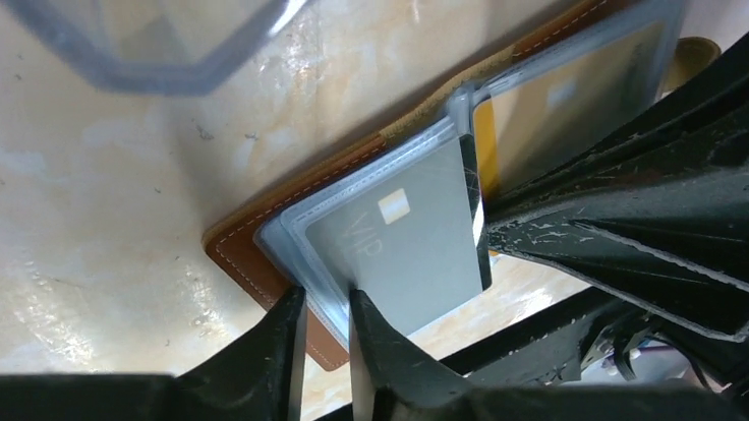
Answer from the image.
If the robot must leave behind whichever item appears nearer the bottom of the photo, which of the grey credit card @ (394, 243) or the tan-yellow credit card @ (573, 94) does it take?
the tan-yellow credit card
If the tan-yellow credit card @ (573, 94) were removed, would the number of items to the left of the gripper, from the camera's view, go down?
no
To slide the tan-yellow credit card @ (573, 94) to the nearest side edge of the photo, which way should it move, left or right?
right
